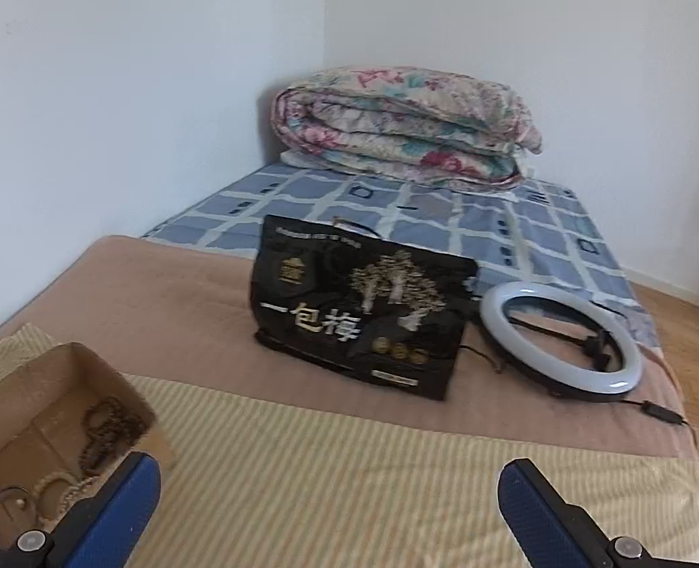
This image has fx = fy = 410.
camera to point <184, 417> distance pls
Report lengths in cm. ~37 centimetres
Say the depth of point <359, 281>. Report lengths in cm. ~42 centimetres
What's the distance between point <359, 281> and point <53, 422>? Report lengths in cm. ~36 centimetres
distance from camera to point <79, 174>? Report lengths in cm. ~58 centimetres
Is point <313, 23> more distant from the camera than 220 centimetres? No
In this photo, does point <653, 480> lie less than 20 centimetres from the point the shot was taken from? No
